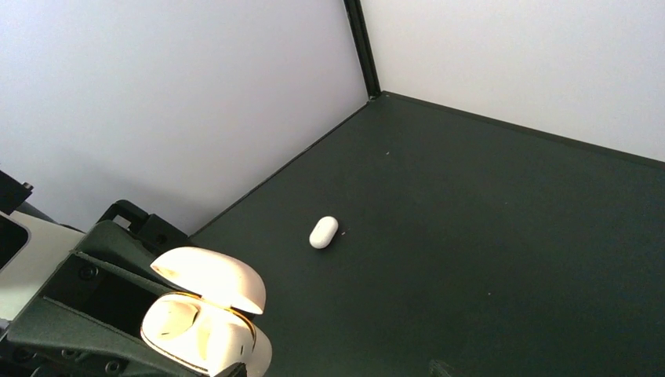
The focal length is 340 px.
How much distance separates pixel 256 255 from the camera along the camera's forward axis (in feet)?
2.116

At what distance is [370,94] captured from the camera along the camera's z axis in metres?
0.977

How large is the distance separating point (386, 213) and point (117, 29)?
1.845 feet

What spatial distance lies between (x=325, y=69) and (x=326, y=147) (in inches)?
8.00

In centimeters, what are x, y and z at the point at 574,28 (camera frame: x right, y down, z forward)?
(37.0, -24.2, 50.6)

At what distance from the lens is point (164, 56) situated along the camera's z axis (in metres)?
0.628

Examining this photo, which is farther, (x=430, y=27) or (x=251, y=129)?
(x=251, y=129)

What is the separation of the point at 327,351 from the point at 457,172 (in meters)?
0.393

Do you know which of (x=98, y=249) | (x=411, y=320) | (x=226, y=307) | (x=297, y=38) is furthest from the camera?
(x=297, y=38)

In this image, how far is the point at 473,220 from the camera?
1.816 ft

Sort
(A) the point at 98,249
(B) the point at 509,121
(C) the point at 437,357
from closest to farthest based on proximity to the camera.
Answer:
(A) the point at 98,249, (C) the point at 437,357, (B) the point at 509,121

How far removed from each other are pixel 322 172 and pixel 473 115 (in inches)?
13.99

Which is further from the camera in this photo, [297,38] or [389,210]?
[297,38]

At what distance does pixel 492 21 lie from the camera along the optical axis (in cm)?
59.6

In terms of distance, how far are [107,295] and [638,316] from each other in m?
0.531

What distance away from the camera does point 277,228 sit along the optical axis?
2.230 feet

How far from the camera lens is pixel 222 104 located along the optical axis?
28.77 inches

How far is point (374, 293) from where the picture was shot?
51.6 centimetres

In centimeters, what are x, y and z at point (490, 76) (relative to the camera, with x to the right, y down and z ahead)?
(31.9, -22.3, 66.5)

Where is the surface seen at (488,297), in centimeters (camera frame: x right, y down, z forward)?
(21.7, 14.6, 45.9)

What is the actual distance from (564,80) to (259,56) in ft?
1.918

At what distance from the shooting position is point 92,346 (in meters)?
0.136

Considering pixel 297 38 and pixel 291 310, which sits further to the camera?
pixel 297 38
